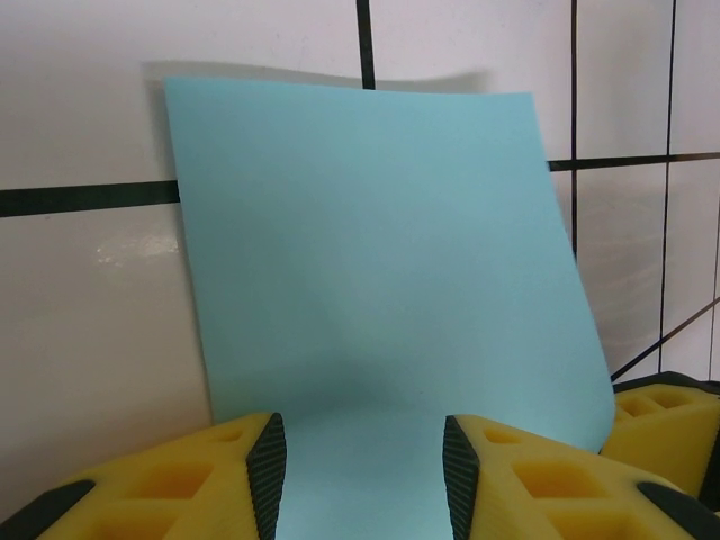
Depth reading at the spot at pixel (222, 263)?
Maybe 8.7 cm.
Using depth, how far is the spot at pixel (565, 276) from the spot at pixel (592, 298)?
Just about 3.4 cm.
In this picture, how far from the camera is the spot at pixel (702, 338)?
Approximately 29.6 cm.
